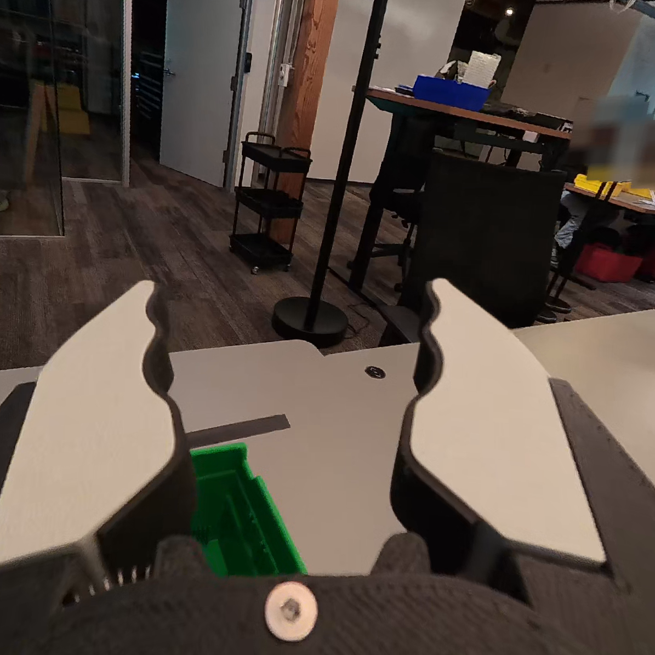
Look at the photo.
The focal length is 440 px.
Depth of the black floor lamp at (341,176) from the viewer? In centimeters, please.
182.8 cm.
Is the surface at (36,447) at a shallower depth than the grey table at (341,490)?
Yes.
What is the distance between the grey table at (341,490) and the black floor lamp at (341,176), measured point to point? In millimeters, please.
1572 mm.
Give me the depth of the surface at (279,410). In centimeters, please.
56.2 cm.
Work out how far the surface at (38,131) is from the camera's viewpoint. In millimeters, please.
2940 mm.
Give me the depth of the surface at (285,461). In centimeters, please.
49.3 cm.
